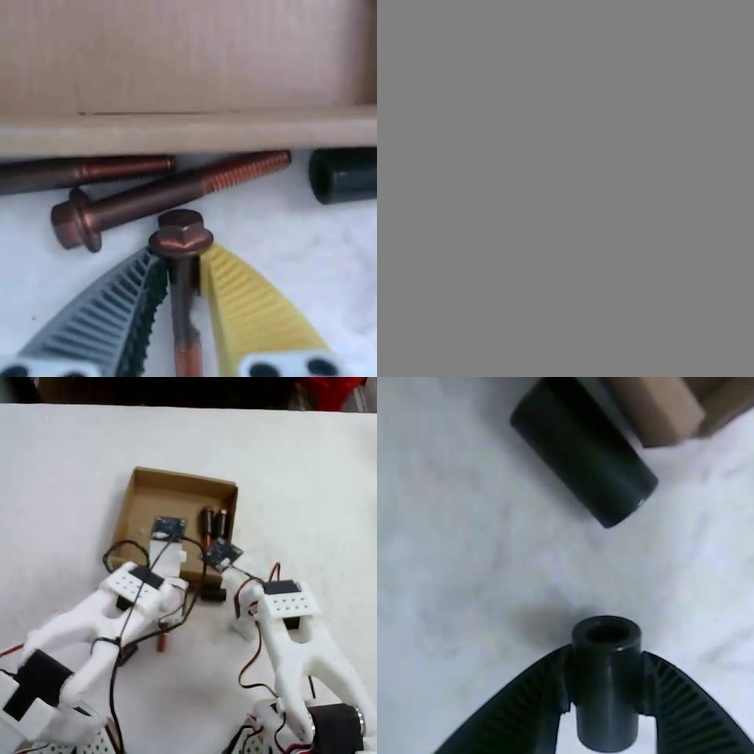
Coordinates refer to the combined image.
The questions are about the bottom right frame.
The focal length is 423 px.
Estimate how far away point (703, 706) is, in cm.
9.9
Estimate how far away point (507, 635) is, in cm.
12.4
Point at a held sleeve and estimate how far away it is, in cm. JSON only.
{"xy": [607, 685], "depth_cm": 10.7}
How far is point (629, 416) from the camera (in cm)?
10.0
